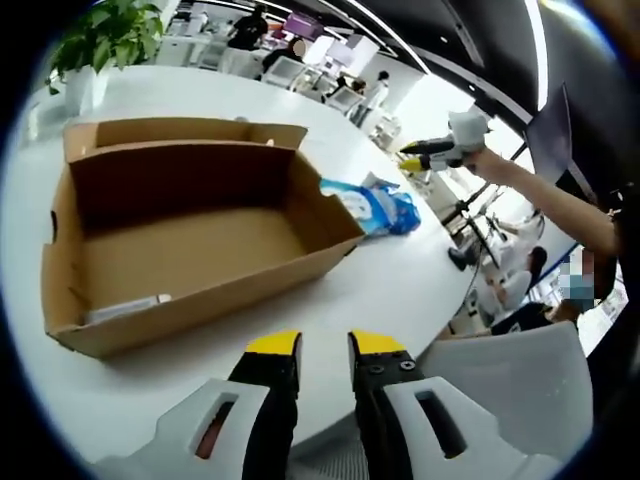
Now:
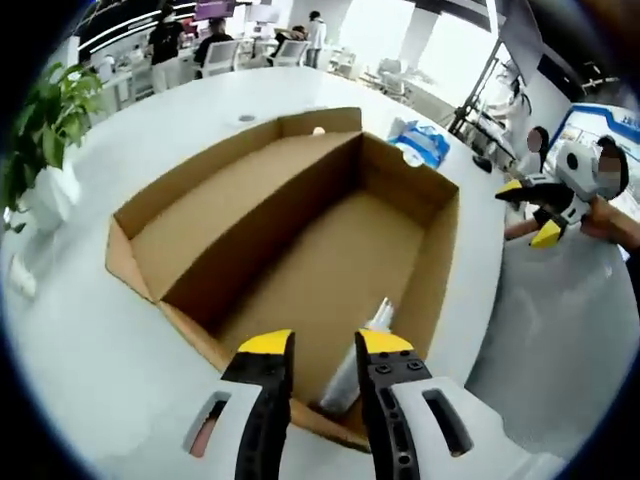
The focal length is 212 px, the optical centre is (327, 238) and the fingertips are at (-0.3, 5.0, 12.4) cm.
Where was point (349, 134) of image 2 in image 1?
[283, 147]
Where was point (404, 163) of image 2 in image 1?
[318, 190]
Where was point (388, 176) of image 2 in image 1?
[301, 200]
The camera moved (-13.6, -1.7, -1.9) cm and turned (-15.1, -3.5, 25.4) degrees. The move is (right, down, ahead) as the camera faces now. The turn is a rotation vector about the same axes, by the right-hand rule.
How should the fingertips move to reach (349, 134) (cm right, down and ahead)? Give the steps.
Match in image 1: (283, 147)
Lens distortion: too large to triangulate
Depth by eye ≈ 24.9 cm
Right of the camera ≈ 2.8 cm
Down from the camera ≈ -13.4 cm
Offset = (right, down, depth) - fingertips = (2.8, -13.4, 24.9) - (-0.3, 5.0, 12.4) = (3.1, -18.4, 12.5) cm
Between the fingers? no
